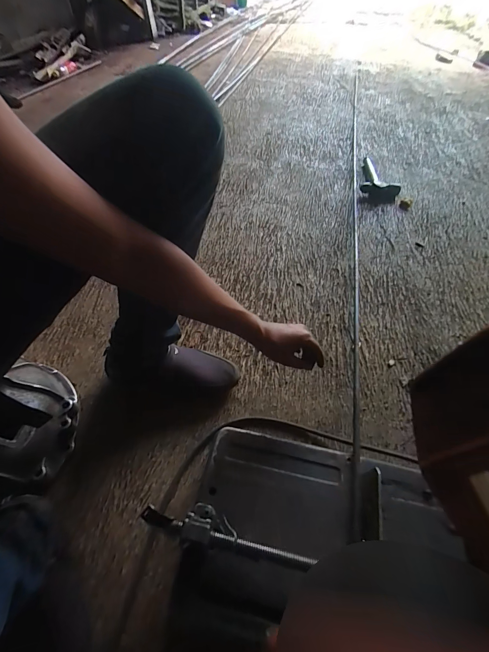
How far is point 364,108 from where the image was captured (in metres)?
1.68

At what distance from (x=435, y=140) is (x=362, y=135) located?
352 mm

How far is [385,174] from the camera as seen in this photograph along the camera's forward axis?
48.84 inches

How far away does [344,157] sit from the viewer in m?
1.33

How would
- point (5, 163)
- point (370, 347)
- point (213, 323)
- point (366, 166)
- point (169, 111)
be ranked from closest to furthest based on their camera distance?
1. point (5, 163)
2. point (169, 111)
3. point (213, 323)
4. point (370, 347)
5. point (366, 166)

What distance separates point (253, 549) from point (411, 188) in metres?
1.32

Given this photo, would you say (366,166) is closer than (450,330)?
No

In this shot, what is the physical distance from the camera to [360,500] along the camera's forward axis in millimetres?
464

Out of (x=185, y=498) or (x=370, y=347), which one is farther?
(x=370, y=347)

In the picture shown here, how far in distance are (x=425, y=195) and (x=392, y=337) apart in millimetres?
747

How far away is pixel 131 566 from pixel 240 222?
3.016 ft

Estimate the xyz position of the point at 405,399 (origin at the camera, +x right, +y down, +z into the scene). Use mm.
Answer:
(351, 159, 656)

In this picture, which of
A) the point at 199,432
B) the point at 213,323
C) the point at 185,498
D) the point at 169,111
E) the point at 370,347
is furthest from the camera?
the point at 370,347

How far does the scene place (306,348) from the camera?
51.7 cm

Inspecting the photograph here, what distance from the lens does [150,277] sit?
35.6cm

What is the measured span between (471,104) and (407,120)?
23.14 inches

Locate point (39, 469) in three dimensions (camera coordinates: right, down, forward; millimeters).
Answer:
(-340, 239, 501)

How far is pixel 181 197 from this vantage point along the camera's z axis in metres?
0.40

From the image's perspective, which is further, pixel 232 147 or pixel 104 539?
pixel 232 147

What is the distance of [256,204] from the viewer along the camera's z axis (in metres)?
1.09

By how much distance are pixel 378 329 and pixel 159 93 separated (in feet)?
2.19

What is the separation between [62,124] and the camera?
0.32 metres

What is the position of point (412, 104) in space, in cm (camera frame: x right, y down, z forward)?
(99.5, -131.0, 178.4)
